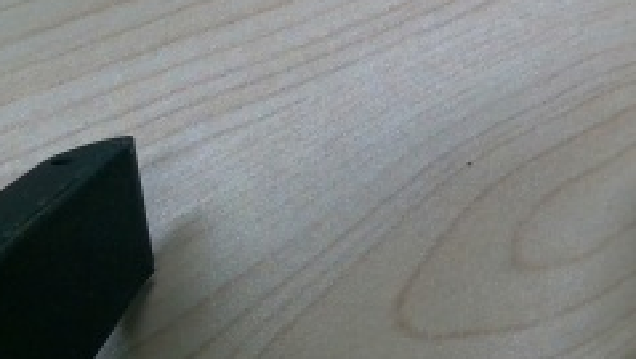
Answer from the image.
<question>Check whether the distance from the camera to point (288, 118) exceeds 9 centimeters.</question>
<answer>Yes.</answer>
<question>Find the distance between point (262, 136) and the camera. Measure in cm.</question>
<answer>12.9 centimeters.</answer>
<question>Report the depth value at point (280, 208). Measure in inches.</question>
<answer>4.8 inches.</answer>
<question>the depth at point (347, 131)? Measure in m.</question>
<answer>0.127 meters.</answer>
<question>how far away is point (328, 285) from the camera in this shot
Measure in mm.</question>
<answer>115 millimeters.</answer>
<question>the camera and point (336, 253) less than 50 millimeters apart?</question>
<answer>No.</answer>
